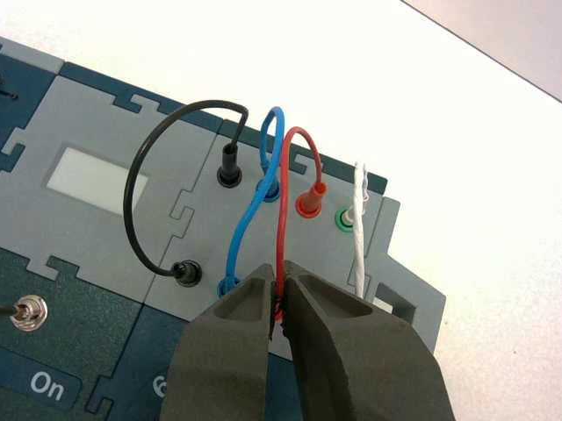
(1) Distance between the green socket at (344, 219) and the spot at (4, 392) please
Solution: 18.5 cm
(2) For this image, is the camera closer to the spot at (402, 141) or not, when compared with the green socket at (344, 219)? Reply YES or NO.
Solution: NO
(3) Need depth of the spot at (50, 224) from the camera.
Solution: 18.6 cm
(4) I want the one farther from the camera, the spot at (32, 43) or the spot at (65, 67).
Solution: the spot at (32, 43)
(5) What is the distance between the camera and the spot at (284, 364)?
Solution: 18.5 cm
(6) How far back from the lens is the spot at (4, 392)?
Solution: 16.6 cm
(7) Let me check the distance from the spot at (422, 199) to the spot at (402, 141).
Solution: 5.2 cm
(8) depth from camera for the spot at (422, 199)
Solution: 30.9 cm
